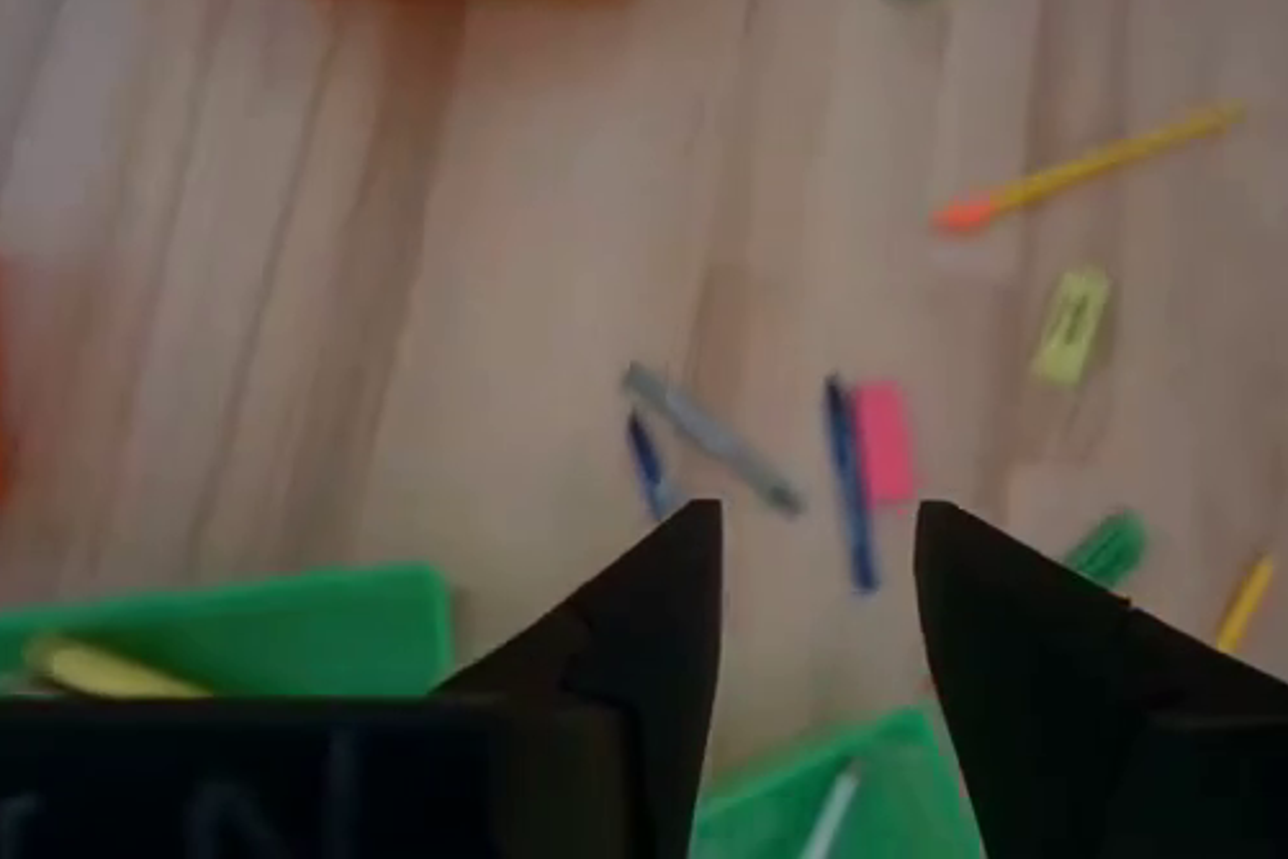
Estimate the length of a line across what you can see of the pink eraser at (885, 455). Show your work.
Physical size ≈ 5.0 cm
Edge pixels: (875, 381), (893, 504)
Size in pixels = √((893 − 875)² + (504 − 381)²) = 124 px
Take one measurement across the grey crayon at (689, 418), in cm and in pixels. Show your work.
Physical size ≈ 8.7 cm
Edge pixels: (628, 371), (802, 507)
Size in pixels = √((802 − 628)² + (507 − 371)²) = 221 px
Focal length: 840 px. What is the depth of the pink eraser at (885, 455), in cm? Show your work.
Depth = focal length × physical size ÷ size in pixels = 840 × 5.0 ÷ 124 = 33.9 cm
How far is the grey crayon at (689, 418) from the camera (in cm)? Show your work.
Depth = focal length × physical size ÷ size in pixels = 840 × 8.7 ÷ 221 = 33.1 cm
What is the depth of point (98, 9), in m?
0.31
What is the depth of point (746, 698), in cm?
31.7
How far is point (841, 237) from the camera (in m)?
0.35
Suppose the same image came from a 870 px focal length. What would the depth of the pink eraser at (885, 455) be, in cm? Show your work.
Depth = focal length × physical size ÷ size in pixels = 870 × 5.0 ÷ 124 = 35.1 cm
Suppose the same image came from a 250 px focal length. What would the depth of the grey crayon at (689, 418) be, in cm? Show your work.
Depth = focal length × physical size ÷ size in pixels = 250 × 8.7 ÷ 221 = 9.8 cm
